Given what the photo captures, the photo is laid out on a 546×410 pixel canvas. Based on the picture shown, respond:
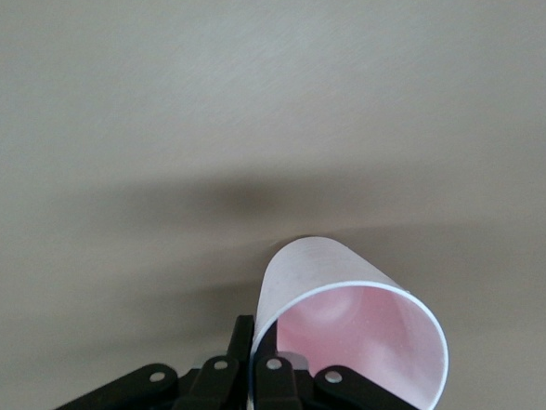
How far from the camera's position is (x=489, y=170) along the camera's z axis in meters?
0.210

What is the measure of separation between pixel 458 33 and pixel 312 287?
16.2cm

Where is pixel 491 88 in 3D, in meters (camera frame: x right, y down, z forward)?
(0.124, -0.066, 0.199)

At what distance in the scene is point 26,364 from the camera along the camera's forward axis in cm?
22.6

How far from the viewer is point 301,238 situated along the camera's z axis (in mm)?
215

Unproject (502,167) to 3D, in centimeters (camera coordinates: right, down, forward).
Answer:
(13.7, -2.2, 21.0)

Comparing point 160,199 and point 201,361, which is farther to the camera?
point 160,199

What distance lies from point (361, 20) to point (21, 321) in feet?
0.864

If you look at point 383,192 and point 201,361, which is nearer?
point 201,361

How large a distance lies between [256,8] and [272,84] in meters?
0.039

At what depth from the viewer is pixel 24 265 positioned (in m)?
0.212

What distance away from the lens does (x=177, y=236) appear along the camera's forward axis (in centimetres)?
21.2

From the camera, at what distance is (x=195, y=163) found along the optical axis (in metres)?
0.203

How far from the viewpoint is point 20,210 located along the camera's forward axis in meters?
0.205

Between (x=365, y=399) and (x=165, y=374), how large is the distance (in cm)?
6.0

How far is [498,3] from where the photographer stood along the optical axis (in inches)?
7.46

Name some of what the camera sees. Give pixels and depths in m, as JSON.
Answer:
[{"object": "pink cup", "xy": [350, 333], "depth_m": 0.204}]

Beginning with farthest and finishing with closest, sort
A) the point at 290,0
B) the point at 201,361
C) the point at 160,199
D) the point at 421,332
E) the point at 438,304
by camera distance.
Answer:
1. the point at 438,304
2. the point at 160,199
3. the point at 290,0
4. the point at 421,332
5. the point at 201,361
